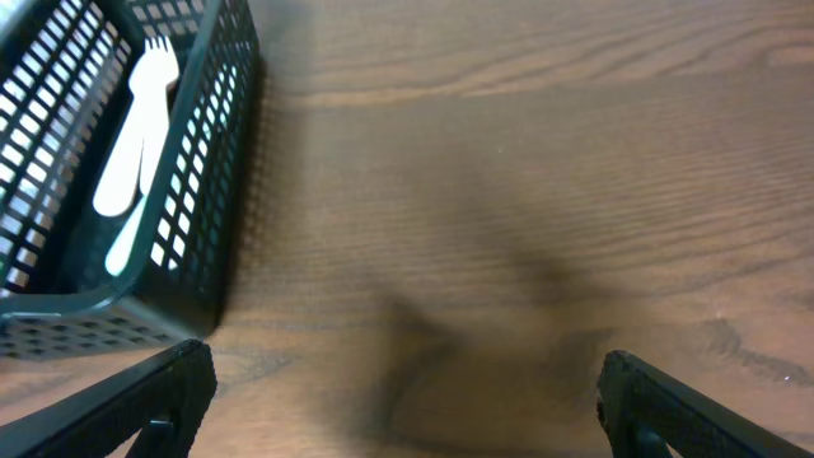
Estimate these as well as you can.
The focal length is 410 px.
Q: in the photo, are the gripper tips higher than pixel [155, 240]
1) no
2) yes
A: 1) no
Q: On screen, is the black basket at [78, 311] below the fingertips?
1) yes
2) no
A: 2) no
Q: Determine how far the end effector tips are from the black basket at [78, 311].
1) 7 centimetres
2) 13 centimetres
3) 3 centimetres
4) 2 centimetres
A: 2) 13 centimetres
